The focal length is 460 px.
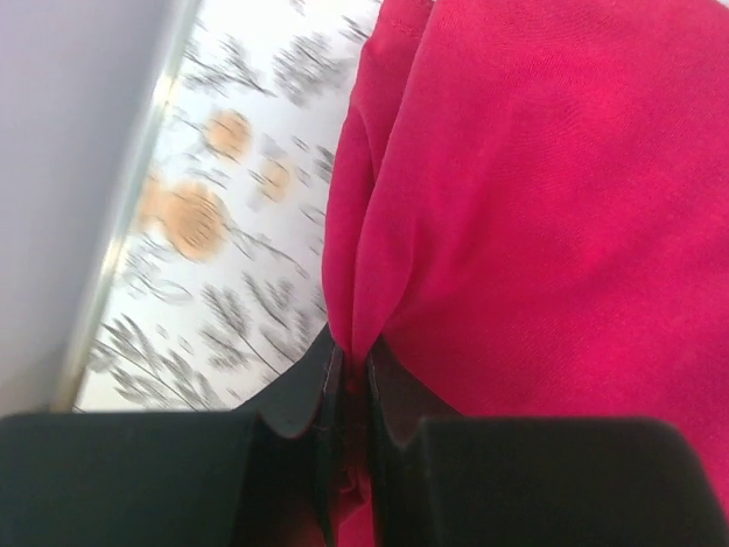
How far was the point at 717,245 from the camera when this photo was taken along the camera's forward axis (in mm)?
118

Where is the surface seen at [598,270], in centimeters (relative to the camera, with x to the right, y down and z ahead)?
(6.4, -0.1, 12.5)

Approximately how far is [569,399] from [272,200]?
0.122 m

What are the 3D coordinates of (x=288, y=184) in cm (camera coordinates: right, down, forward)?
(-2.8, -3.3, 17.2)

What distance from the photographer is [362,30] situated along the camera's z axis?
0.519 feet

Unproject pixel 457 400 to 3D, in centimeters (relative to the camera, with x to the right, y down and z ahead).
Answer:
(2.8, 3.8, 13.5)

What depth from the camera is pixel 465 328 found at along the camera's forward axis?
13.2 centimetres

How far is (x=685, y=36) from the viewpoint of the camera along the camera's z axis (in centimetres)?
12.0

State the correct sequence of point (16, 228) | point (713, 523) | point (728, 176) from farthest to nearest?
1. point (16, 228)
2. point (728, 176)
3. point (713, 523)

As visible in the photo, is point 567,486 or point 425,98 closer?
point 567,486

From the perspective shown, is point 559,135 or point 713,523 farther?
point 559,135

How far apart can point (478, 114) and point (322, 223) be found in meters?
0.069

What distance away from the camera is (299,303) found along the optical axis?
175 millimetres

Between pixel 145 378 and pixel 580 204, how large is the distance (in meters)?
0.187

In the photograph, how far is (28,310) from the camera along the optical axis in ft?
0.700

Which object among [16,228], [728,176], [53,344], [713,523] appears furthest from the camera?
[53,344]

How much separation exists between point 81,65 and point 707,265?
23.2cm

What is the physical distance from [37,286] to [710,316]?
0.263m

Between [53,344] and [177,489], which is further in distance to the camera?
[53,344]

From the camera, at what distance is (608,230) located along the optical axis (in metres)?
0.123

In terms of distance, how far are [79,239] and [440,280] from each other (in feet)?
0.587

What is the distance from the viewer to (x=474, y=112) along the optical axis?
12.3cm

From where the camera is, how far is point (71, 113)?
19.0 cm
